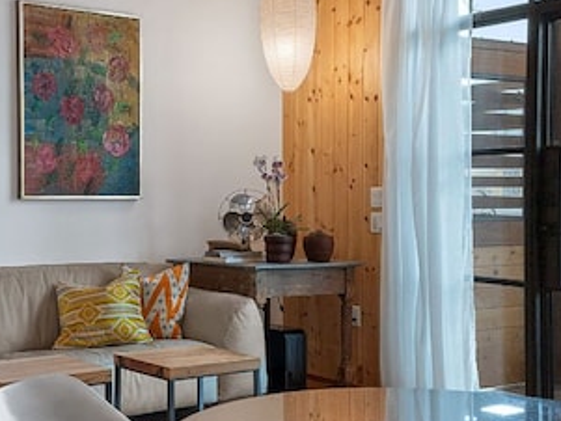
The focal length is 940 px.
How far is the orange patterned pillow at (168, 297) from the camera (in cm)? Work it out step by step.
Endpoints: (172, 264), (172, 339)
Physical span ≈ 37.5 cm
Span in pixels = 339 − 264 = 75 px
Depth = focal length × physical span ÷ span in pixels = 940 × 37.5 ÷ 75 = 470.0 cm
